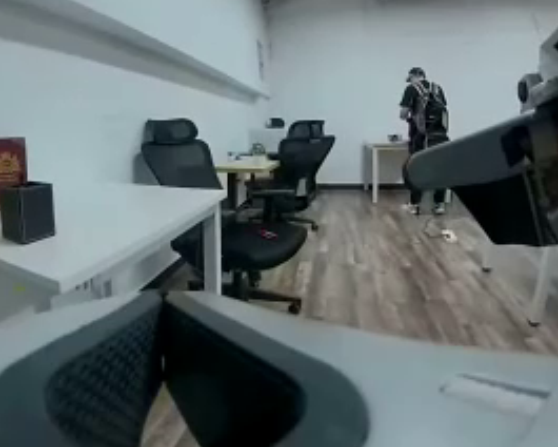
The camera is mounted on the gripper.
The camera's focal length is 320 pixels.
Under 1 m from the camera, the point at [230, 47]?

No

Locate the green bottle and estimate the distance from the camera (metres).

Not found

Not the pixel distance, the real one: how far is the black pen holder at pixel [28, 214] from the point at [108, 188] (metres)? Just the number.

0.65

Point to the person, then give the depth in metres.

[424, 112], 3.94 m

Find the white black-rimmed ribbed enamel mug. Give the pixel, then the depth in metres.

Not in frame

